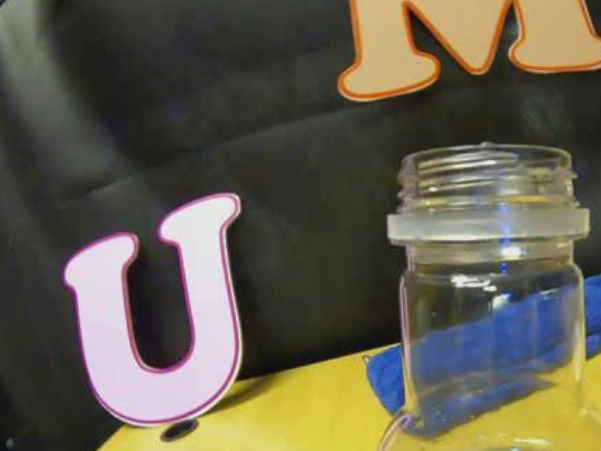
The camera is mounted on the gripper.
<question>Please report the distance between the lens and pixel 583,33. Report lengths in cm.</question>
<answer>Somewhere near 47.8 cm.</answer>
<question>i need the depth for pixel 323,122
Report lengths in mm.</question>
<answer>About 549 mm.</answer>
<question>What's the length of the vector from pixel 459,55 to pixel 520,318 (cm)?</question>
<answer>~52.5 cm</answer>
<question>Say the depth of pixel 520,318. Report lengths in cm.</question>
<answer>Its depth is about 6.9 cm.</answer>
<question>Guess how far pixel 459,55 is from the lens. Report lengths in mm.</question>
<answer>Approximately 504 mm.</answer>
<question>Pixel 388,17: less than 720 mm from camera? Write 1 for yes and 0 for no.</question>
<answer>1</answer>
